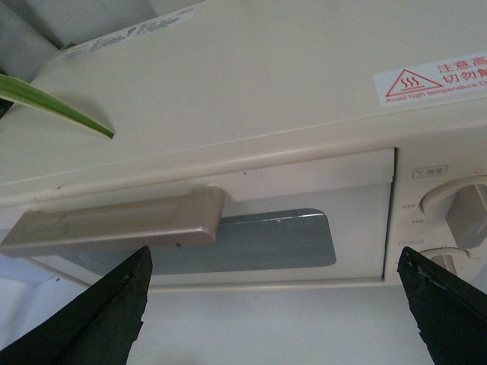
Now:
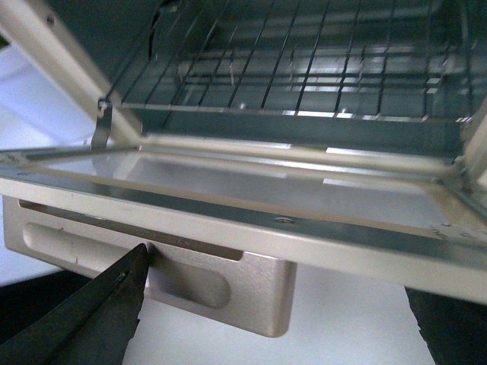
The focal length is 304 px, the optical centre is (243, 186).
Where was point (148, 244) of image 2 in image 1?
on the gripper
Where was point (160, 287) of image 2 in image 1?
moved
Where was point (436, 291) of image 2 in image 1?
on the gripper
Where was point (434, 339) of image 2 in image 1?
on the gripper
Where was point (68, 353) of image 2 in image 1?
on the gripper
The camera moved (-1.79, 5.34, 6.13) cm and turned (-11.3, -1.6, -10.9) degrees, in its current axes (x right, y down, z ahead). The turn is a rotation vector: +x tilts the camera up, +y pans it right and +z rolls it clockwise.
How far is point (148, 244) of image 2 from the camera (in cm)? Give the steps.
Same point in image 1: it moves with the camera, so can't triangulate
Estimated depth ≈ 10.0 cm
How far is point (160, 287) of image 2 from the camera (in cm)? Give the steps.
Same point in image 1: it moved, so can't triangulate
Estimated depth ≈ 10.0 cm
